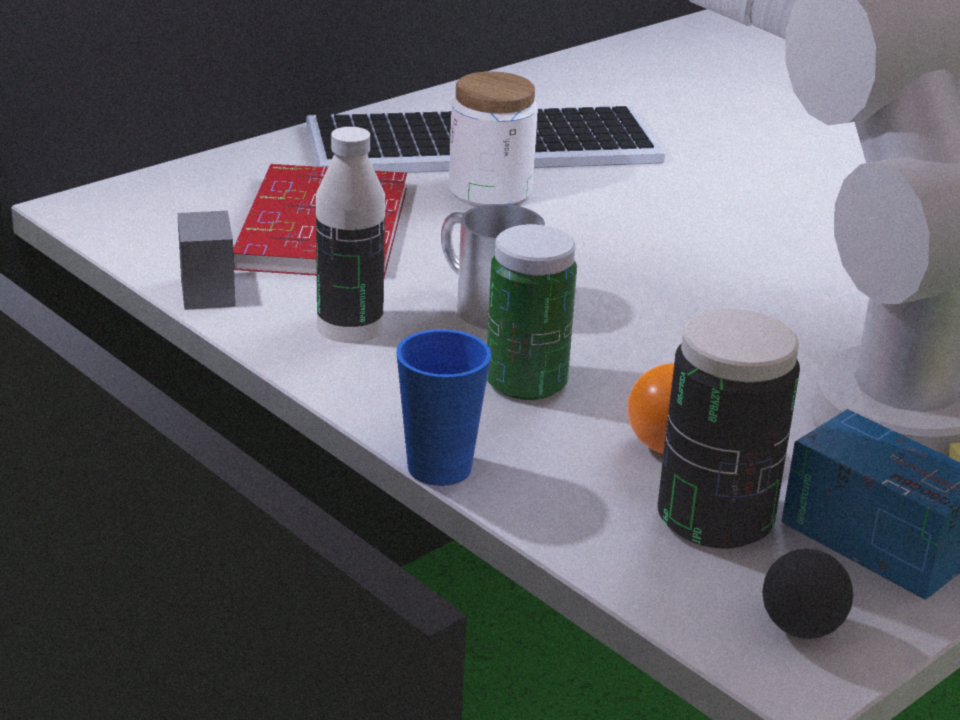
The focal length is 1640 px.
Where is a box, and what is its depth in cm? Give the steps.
Location: (877, 501)
Edges: (849, 558), (913, 440)
Size in the image = √((913 - 849)² + (558 - 440)²) = 134 px
Physical size ≈ 9.2 cm
Depth = focal length × physical size / size in the image = 1640 × 9.2 / 134 = 112.6 cm
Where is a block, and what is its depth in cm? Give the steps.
Location: (206, 260)
Edges: (204, 212), (209, 307)
Size in the image = √((209 - 204)² + (307 - 212)²) = 95 px
Physical size ≈ 8.1 cm
Depth = focal length × physical size / size in the image = 1640 × 8.1 / 95 = 139.8 cm
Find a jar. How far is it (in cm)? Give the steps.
Location: (728, 427)
Edges: (714, 547), (744, 310)
Size in the image = √((744 - 714)² + (547 - 310)²) = 239 px
Physical size ≈ 16.3 cm
Depth = focal length × physical size / size in the image = 1640 × 16.3 / 239 = 111.8 cm
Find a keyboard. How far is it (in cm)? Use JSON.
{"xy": [554, 143], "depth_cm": 169.4}
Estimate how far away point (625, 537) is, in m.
1.135
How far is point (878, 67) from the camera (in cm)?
114.0
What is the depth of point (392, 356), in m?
1.336
